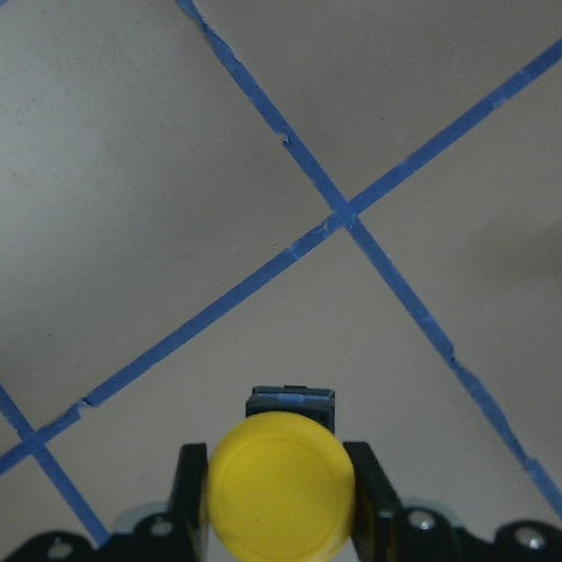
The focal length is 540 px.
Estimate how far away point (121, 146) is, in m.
0.340
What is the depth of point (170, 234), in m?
0.340
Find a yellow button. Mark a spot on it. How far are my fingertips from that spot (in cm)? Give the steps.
Where the fingertips would meet: pixel (274, 477), depth ≈ 16.0 cm
Yellow button: pixel (280, 471), depth ≈ 13.9 cm
Ahead = object depth - fingertip depth = 13.9 - 16.0 = -2.1 cm
Right of the fingertips ≈ 0.0 cm
Down from the fingertips ≈ -0.9 cm
Straight-line distance = sqrt(ahead^2 + right^2 + down^2) = sqrt((-2.1)^2 + 0.0^2 + (-0.9)^2) = 2.3 cm
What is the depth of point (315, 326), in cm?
33.6
